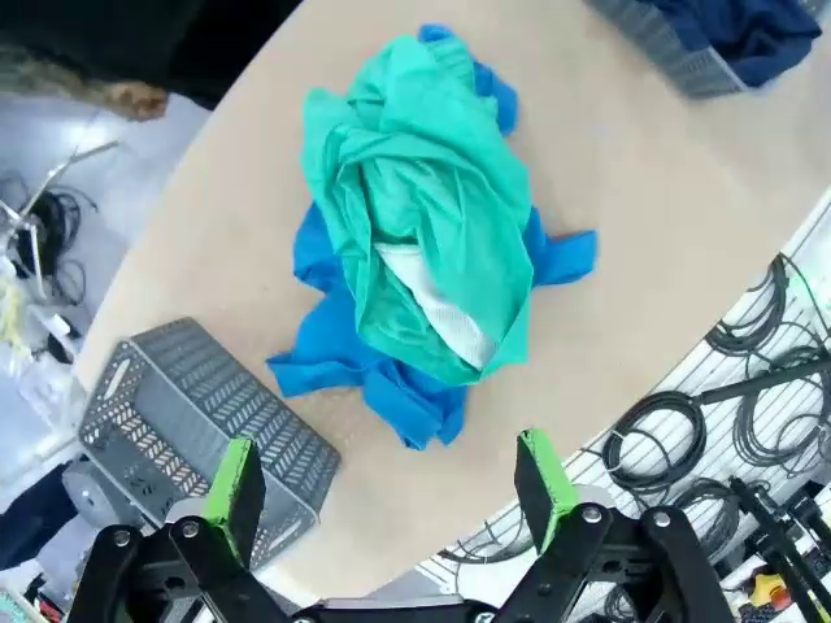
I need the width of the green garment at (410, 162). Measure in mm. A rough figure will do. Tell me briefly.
Around 175 millimeters across.
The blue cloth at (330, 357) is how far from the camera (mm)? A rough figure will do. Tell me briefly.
Roughly 489 millimeters.
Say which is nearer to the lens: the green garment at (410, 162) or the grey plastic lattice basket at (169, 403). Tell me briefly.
That would be the green garment.
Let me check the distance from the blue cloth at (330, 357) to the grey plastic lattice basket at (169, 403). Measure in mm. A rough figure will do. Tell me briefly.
I'd say 291 millimeters.
